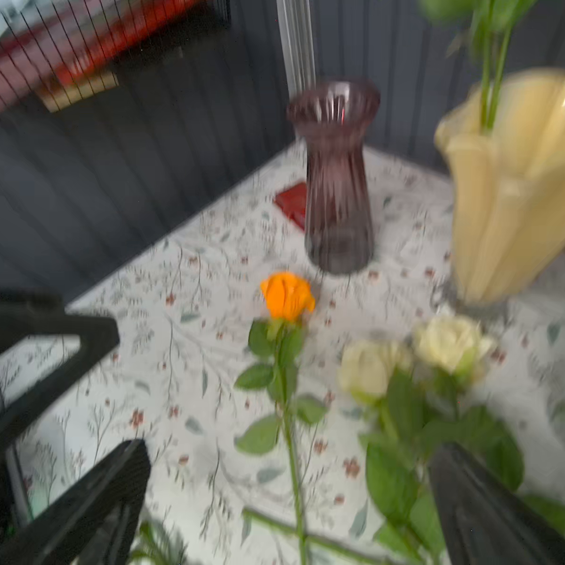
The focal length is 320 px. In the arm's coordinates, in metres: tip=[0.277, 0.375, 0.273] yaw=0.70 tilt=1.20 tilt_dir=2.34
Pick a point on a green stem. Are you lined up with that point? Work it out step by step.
Green stem: at (254, 514)
Going straight down, the gripper lands at: (338, 540)
Error right in the image ≈ -0.078 m
Error up in the image ≈ 0.019 m
Image right, in the arm's axes = (cos(yaw), sin(yaw)) = (cos(0.70), sin(0.70)) = (0.765, 0.644)
Image up, in the arm's axes = (-sin(yaw), cos(yaw)) = (-0.644, 0.765)
Move = error right × image right + error up × image up = -0.078 × (0.765, 0.644) + 0.019 × (-0.644, 0.765) = (-0.072, -0.036) m
New position = tip + move = (0.277, 0.375) + (-0.072, -0.036) = (0.205, 0.339) m
Length of the move = √((-0.072)² + (-0.036)²) = 0.080 m
Lined up (within 0.02 m)? 0.080 ≥ 0.02, so no
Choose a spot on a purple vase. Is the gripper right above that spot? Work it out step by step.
Purple vase: at (332, 112)
Going straight down, the gripper lands at: (338, 540)
Error right in the image ≈ 0.032 m
Error up in the image ≈ 0.338 m
Image right, in the arm's axes = (cos(yaw), sin(yaw)) = (cos(0.70), sin(0.70)) = (0.765, 0.644)
Image up, in the arm's axes = (-sin(yaw), cos(yaw)) = (-0.644, 0.765)
Move = error right × image right + error up × image up = 0.032 × (0.765, 0.644) + 0.338 × (-0.644, 0.765) = (-0.193, 0.279) m
New position = tip + move = (0.277, 0.375) + (-0.193, 0.279) = (0.084, 0.654) m
Length of the move = √((-0.193)² + 0.279²) = 0.339 m
Lined up (within 0.02 m)? 0.339 ≥ 0.02, so no
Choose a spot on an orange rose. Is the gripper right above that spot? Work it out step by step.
Orange rose: at (285, 289)
Going straight down, the gripper lands at: (338, 540)
Error right in the image ≈ -0.044 m
Error up in the image ≈ 0.228 m
Image right, in the arm's axes = (cos(yaw), sin(yaw)) = (cos(0.70), sin(0.70)) = (0.765, 0.644)
Image up, in the arm's axes = (-sin(yaw), cos(yaw)) = (-0.644, 0.765)
Move = error right × image right + error up × image up = -0.044 × (0.765, 0.644) + 0.228 × (-0.644, 0.765) = (-0.180, 0.146) m
New position = tip + move = (0.277, 0.375) + (-0.180, 0.146) = (0.097, 0.521) m
Length of the move = √((-0.180)² + 0.146²) = 0.232 m
Lined up (within 0.02 m)? 0.232 ≥ 0.02, so no
